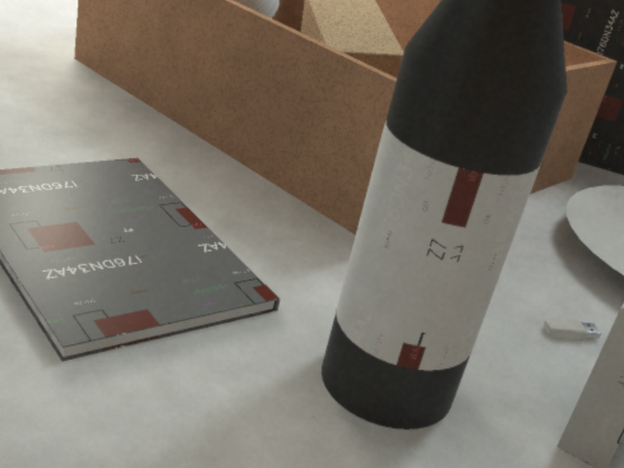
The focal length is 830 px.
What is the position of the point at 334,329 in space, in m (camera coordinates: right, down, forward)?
(0.012, 0.051, 0.440)

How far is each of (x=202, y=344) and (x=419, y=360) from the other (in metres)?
0.125

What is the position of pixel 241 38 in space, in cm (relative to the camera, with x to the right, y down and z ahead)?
(-5.4, -15.2, 64.7)

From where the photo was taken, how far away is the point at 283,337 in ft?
1.581

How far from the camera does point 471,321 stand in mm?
409

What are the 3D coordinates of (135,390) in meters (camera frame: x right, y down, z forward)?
(-0.089, 0.079, 0.417)

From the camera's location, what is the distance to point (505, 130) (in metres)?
0.352

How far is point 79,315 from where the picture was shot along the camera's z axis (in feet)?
1.462

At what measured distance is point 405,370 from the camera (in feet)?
1.354

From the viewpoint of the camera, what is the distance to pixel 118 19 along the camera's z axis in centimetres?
75.1

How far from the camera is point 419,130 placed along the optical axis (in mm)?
364

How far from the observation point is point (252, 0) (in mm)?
812

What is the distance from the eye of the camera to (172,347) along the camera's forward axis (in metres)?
0.453
